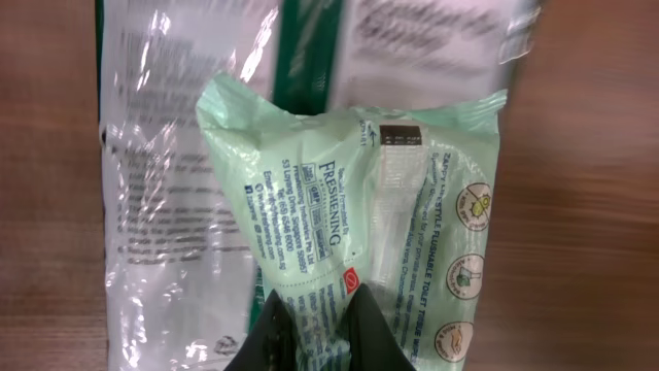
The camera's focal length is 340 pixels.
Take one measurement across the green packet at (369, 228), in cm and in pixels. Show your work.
Actual size ≈ 7.1 cm
Opposite edges: (237, 220), (485, 235)
Apparent size = sqrt((485 - 237)^2 + (235 - 220)^2) = 248 px
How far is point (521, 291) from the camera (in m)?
0.156
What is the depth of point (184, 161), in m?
0.112
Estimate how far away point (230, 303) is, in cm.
12.0
